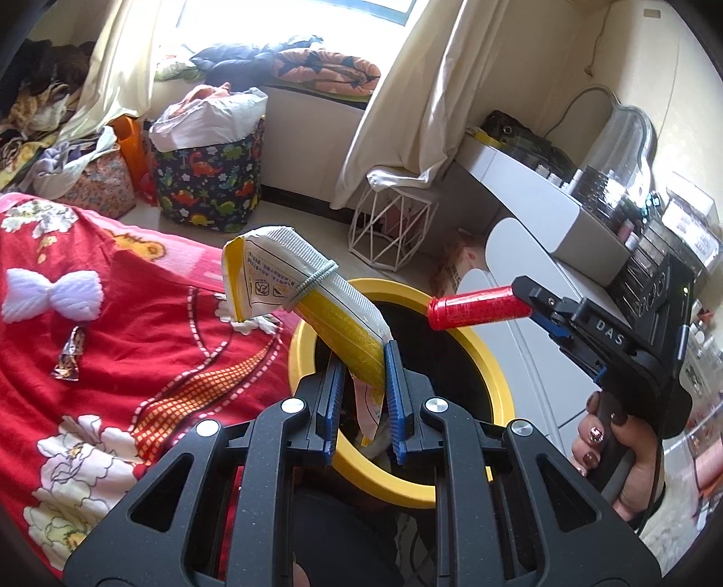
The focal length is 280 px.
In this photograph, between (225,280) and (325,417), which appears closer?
(325,417)

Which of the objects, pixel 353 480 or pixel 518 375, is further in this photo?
pixel 518 375

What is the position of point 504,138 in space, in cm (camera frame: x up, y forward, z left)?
(68.8, 102.7, -66.0)

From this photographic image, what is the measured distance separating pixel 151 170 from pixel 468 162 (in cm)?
162.5

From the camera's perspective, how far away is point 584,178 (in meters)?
0.656

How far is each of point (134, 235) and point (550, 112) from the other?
1.748 m

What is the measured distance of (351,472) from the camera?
16.6cm

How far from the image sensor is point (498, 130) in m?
1.056

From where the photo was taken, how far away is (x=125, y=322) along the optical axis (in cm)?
21.1

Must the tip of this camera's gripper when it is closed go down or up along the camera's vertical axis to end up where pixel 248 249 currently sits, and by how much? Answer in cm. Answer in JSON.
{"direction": "up", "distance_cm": 5.0}

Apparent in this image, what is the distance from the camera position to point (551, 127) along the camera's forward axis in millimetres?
1007

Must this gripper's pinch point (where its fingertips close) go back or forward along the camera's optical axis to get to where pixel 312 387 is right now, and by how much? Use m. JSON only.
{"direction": "back", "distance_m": 0.038}

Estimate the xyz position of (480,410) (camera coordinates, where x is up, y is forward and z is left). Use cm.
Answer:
(-15.8, 31.0, -15.3)

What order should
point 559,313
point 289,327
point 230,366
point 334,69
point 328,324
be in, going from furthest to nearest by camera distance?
1. point 334,69
2. point 289,327
3. point 230,366
4. point 559,313
5. point 328,324

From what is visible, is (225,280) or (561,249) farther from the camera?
(561,249)

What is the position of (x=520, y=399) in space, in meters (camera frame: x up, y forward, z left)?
(-0.244, 0.499, -0.348)

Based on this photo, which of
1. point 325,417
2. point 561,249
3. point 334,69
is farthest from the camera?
point 334,69

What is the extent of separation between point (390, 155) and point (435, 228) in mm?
479

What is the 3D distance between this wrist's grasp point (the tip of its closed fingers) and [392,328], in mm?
251

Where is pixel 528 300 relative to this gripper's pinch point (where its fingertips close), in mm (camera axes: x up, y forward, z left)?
(25, 55, -128)

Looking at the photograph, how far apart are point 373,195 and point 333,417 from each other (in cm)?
125.4

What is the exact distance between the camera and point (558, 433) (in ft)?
1.224

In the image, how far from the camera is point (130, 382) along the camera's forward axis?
16.8 cm

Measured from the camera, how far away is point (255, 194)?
1.217 metres

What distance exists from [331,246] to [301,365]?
1.165 m

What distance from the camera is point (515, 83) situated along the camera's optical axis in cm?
97.0

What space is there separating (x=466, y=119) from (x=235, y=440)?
4.382ft
